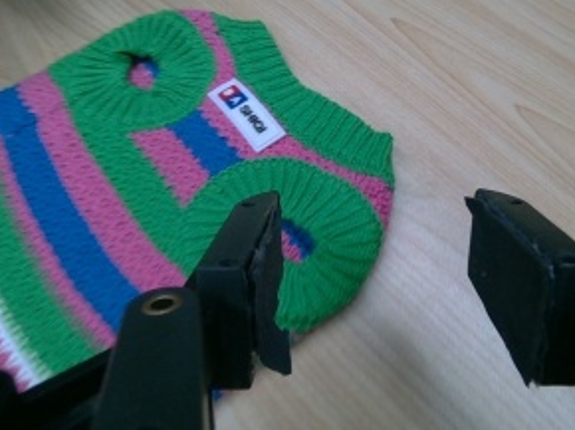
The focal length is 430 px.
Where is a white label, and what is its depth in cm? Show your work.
Location: (246, 111)
Edges: (235, 124), (259, 103)
Size in pixels = sqrt((259 - 235)**2 + (124 - 103)**2) = 32 px
True size ~ 1.3 cm
Depth = focal length * true size / size in pixels = 430 * 1.3 / 32 = 17.5 cm
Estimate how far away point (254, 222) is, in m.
0.086
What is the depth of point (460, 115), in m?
0.186
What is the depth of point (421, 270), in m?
0.152
